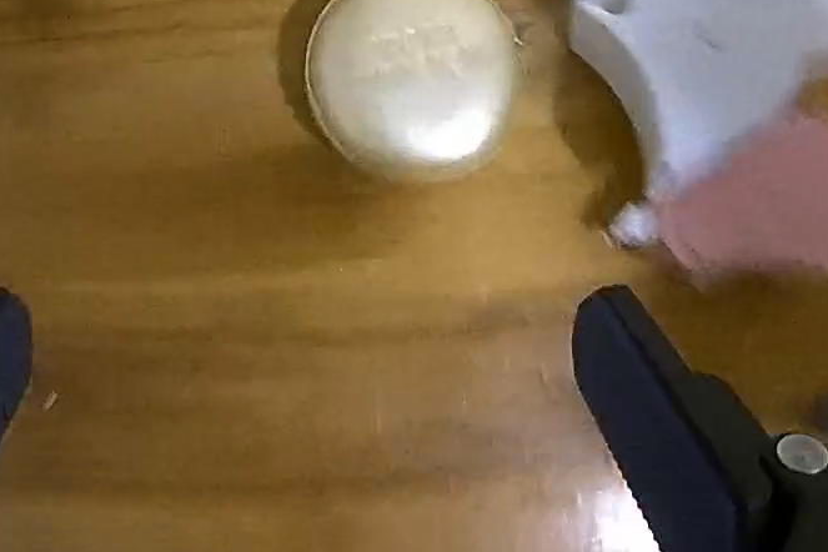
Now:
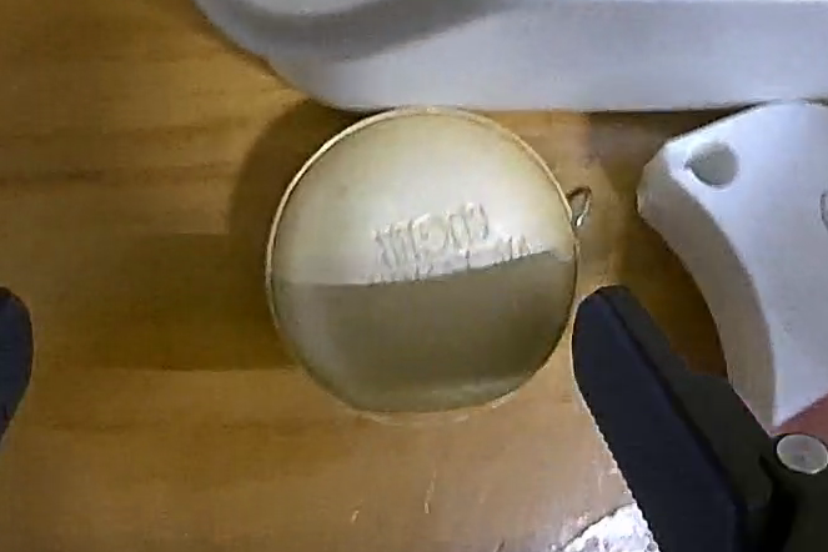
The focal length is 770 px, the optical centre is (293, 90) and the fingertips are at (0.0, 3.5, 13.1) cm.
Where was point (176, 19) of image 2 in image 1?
out of view
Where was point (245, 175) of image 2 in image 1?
[287, 22]
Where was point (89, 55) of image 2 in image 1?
out of view
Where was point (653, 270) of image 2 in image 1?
[582, 88]
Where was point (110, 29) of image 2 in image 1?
out of view
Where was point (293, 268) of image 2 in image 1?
[322, 67]
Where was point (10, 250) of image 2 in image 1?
[116, 83]
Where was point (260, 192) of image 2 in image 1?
[298, 32]
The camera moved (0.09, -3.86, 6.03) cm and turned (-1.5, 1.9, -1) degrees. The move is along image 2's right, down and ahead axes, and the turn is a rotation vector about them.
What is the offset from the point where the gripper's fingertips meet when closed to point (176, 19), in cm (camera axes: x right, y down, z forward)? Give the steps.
Match in image 1: out of view, so can't triangulate
Depth by eye ≈ 14.8 cm
Right of the camera = (x − centre x) × depth / focal length = (176 − 293) × 14.8 / 770 = -2.2 cm
Down from the camera = (y − centre y) × depth / focal length = (19 − 90) × 14.8 / 770 = -1.4 cm
From the fingertips = (right, down, depth) − fingertips = (-2.2, -1.4, 14.8) − (0.0, 3.5, 13.1) = (-2.2, -4.9, 1.7) cm
If I closed now, would that point be between the fingertips? no
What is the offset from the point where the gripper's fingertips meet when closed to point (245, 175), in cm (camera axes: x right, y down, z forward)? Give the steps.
Match in image 1: (287, 22)
Lens distortion: small
Without the rotation = (287, 22) rotated by (1.5, -1.9, 1) degrees = (263, 1)
Shift in y = 1 − 175 = -174 px
Pixels from centre = 1 − 90 = -89 px
Depth = (focal length × move down − pixels from centre × move ahead) / shift = (770 × (-3.86) − (-89) × 6.03) / (-174) = (-2972.2 − (-536.67)) / (-174) = -2435.53 / (-174) = 14.0 cm
Right of the camera = (x − centre x) × depth / focal length = (245 − 293) × 14.0 / 770 = -0.9 cm
Down from the camera = (y − centre y) × depth / focal length = (175 − 90) × 14.0 / 770 = 1.5 cm
From the fingertips = (right, down, depth) − fingertips = (-0.9, 1.5, 14.0) − (0.0, 3.5, 13.1) = (-0.9, -2.0, 0.9) cm
If I closed now, would that point be between the fingertips? maybe
